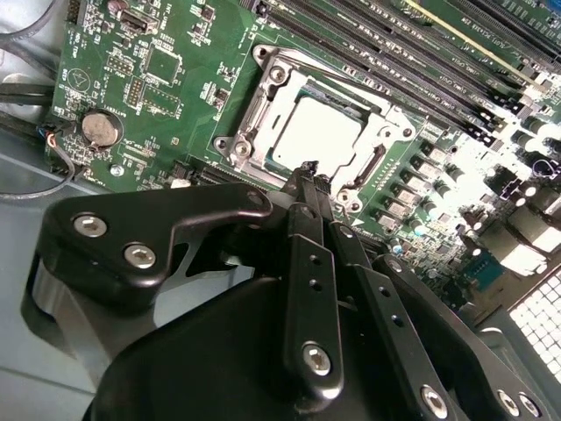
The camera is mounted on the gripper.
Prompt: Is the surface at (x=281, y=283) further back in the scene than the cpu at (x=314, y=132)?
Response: no

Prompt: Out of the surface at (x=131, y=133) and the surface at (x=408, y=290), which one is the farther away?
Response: the surface at (x=131, y=133)

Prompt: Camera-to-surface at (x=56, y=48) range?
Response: approximately 195 millimeters

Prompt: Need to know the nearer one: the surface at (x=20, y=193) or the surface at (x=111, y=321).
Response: the surface at (x=111, y=321)

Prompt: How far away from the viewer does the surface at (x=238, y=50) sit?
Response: approximately 181 millimeters

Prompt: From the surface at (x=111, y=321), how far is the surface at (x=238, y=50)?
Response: approximately 156 millimeters

